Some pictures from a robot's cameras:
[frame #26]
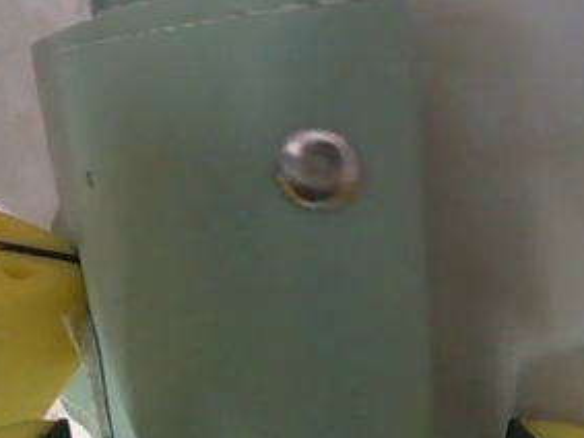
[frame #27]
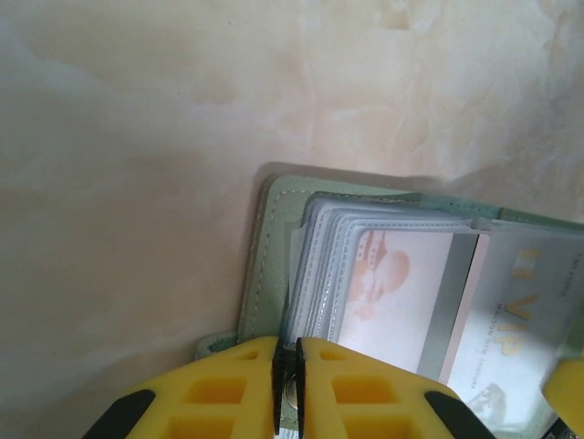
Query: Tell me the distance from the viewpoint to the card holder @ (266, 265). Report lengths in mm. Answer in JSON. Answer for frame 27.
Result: {"answer_mm": 89}
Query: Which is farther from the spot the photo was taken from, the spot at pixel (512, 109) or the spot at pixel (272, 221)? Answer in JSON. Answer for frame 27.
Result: {"answer": "spot at pixel (512, 109)"}
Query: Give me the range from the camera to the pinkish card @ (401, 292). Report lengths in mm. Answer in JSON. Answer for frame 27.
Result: {"answer_mm": 107}
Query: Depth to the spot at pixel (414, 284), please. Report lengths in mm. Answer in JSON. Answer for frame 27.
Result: {"answer_mm": 109}
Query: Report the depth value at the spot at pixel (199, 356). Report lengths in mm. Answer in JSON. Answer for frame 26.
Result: {"answer_mm": 89}
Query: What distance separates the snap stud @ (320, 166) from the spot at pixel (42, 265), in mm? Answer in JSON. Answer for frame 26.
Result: {"answer_mm": 65}
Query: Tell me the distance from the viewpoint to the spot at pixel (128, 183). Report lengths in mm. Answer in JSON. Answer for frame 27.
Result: {"answer_mm": 67}
